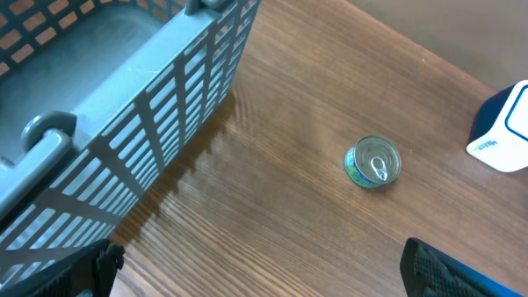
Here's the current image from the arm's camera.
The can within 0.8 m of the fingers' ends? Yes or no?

Yes.

